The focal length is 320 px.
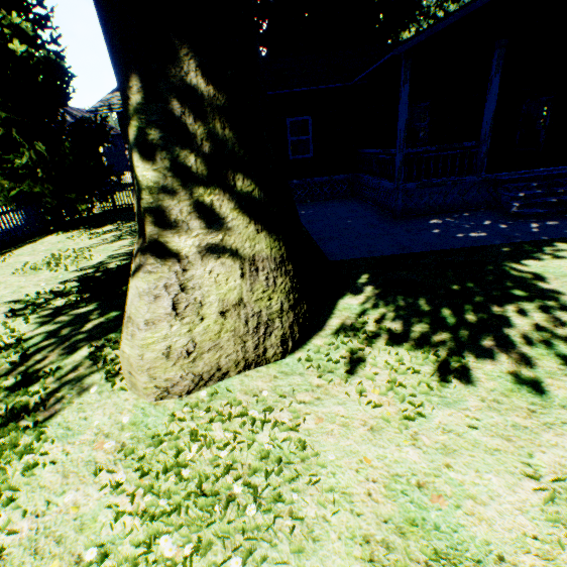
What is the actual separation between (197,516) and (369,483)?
4.52 ft

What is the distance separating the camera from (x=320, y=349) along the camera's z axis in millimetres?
4280

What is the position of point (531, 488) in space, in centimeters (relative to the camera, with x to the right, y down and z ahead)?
(188, 157, 249)

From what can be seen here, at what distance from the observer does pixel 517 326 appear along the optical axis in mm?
4538

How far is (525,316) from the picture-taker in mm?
4764

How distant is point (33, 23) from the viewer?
500 inches

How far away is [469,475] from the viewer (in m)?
2.61

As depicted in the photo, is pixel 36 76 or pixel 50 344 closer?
pixel 50 344

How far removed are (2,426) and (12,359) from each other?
1.70 meters

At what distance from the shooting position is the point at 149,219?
11.5 ft

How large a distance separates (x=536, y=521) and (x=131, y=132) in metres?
4.79

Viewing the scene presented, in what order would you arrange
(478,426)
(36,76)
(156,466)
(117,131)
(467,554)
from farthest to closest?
(117,131) > (36,76) > (478,426) > (156,466) > (467,554)

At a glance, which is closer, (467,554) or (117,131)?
(467,554)

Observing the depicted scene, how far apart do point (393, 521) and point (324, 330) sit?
2708 mm

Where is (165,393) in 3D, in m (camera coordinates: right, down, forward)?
(-1.37, 1.29, 3.63)

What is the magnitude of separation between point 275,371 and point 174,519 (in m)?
1.91

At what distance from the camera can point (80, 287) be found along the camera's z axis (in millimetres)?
7438

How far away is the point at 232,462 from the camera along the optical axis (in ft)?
9.24

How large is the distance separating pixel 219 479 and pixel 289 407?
102cm

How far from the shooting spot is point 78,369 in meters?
4.34

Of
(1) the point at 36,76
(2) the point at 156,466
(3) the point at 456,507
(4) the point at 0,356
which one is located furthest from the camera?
(1) the point at 36,76

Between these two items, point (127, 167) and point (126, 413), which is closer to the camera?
point (126, 413)

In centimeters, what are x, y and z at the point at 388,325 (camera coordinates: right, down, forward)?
(154, 63, 481)
